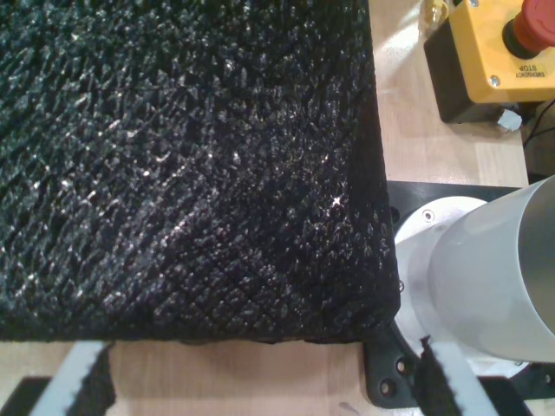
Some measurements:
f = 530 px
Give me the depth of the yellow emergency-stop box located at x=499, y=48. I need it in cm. 33.8 centimetres.
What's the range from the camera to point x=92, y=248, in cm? 21.7 centimetres.
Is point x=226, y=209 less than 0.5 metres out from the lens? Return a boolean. True
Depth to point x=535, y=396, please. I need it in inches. 13.9 inches.
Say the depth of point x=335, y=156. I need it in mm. 256 millimetres.
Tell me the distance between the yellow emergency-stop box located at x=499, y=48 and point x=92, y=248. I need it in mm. 274 millimetres.
